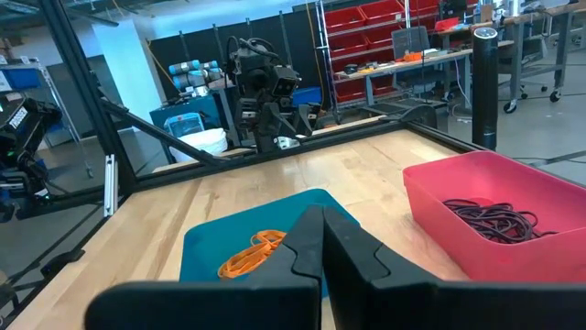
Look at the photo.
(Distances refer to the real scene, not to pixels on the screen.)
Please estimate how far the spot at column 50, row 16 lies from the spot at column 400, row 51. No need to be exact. Around 122 inches.
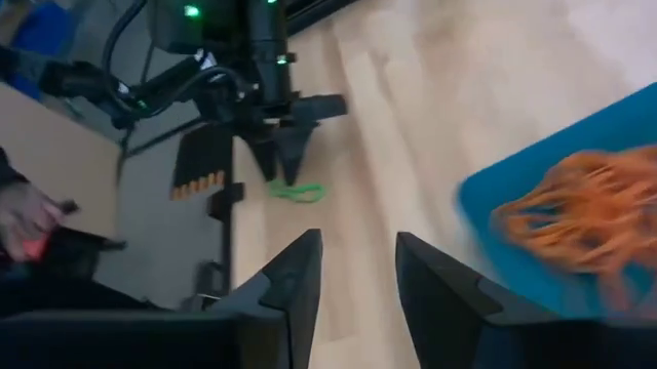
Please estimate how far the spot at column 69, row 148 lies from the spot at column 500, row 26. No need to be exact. Around 97 inches.
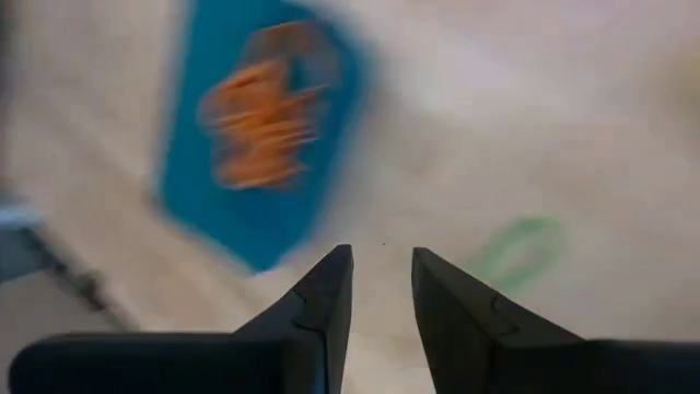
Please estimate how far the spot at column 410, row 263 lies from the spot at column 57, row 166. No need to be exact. Around 18 inches.
